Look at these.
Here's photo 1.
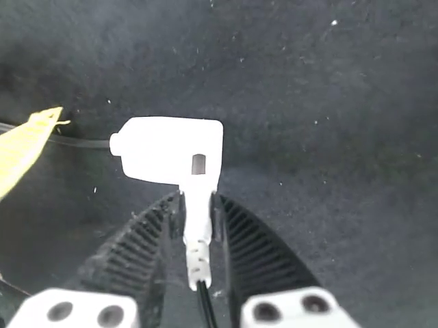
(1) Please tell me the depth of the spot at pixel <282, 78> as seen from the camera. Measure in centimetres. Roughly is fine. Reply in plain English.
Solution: 14cm, roughly.
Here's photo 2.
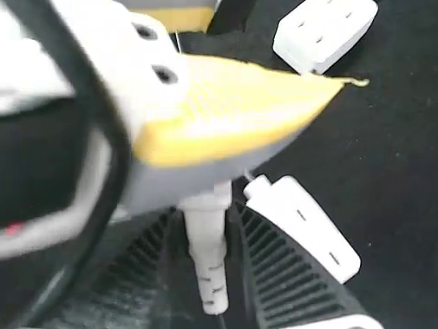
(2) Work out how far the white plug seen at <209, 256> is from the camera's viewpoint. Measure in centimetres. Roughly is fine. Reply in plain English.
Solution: The camera is 12cm from the white plug seen at <209, 256>.
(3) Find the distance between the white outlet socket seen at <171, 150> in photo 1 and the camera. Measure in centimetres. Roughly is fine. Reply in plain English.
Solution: About 14cm.
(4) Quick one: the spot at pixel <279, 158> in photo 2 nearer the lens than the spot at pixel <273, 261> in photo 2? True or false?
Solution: false
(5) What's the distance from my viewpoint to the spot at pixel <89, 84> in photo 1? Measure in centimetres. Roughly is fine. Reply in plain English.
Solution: It's 15cm away.
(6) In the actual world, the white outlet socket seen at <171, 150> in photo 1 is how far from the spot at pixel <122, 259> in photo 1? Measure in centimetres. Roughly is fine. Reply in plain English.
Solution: 6cm or so.
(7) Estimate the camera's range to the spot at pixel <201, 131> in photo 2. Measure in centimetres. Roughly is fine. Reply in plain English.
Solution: 6cm or so.
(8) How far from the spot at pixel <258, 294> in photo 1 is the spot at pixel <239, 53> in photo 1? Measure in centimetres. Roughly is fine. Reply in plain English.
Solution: 10cm or so.
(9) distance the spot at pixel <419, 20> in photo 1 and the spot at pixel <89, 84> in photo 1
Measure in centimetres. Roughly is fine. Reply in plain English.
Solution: Best guess: 14cm.
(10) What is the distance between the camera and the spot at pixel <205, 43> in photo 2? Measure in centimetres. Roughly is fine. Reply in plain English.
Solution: 20cm or so.
